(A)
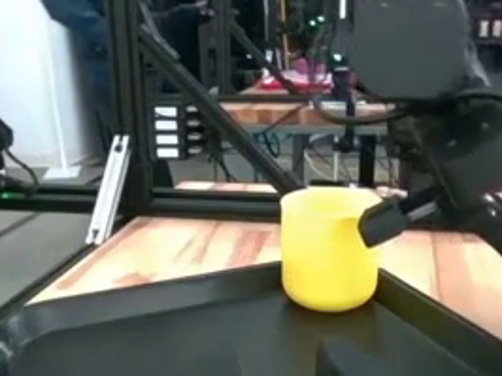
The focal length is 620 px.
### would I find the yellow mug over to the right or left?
Right

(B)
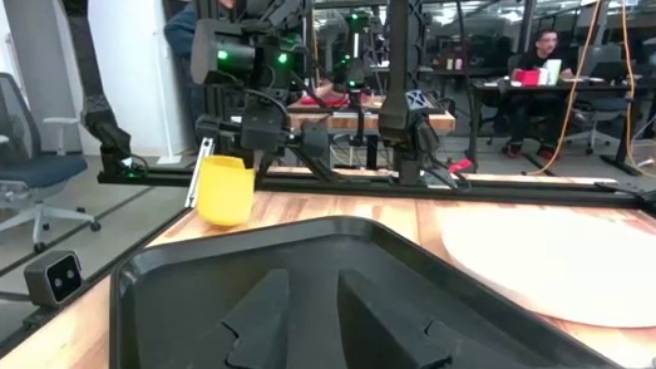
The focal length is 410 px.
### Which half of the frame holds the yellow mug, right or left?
Left

